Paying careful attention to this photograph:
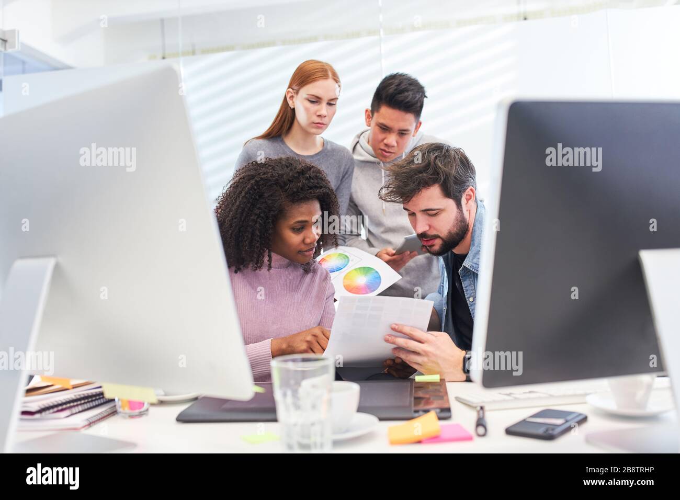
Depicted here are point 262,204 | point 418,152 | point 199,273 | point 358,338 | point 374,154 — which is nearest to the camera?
point 199,273

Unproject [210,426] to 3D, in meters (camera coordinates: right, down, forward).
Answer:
(-0.21, 0.29, 0.95)

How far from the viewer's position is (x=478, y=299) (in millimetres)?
710

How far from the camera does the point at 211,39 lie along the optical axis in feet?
10.9

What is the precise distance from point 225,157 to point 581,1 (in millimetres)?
2128

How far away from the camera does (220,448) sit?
811 millimetres

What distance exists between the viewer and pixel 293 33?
324 centimetres

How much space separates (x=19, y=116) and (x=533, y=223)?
717 mm

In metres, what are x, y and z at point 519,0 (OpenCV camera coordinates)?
(0.98, -1.36, 3.10)

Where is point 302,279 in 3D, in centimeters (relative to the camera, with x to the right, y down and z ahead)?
(-13, 10, 197)

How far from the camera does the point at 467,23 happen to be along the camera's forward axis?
10.2ft

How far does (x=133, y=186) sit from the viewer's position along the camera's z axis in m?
0.72

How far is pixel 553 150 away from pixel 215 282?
44 centimetres

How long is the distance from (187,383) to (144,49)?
10.3ft

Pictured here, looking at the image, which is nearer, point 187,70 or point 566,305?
point 566,305

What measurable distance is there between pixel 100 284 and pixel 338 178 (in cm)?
208

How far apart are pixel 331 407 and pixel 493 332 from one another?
0.75 ft

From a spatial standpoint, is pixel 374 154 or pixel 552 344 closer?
pixel 552 344

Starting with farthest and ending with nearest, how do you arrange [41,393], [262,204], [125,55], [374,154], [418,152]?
[125,55], [374,154], [418,152], [262,204], [41,393]

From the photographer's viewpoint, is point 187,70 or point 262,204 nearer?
point 262,204

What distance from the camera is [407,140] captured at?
280cm

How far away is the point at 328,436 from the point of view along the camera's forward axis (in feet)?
2.41

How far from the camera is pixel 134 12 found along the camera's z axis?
3.37 m
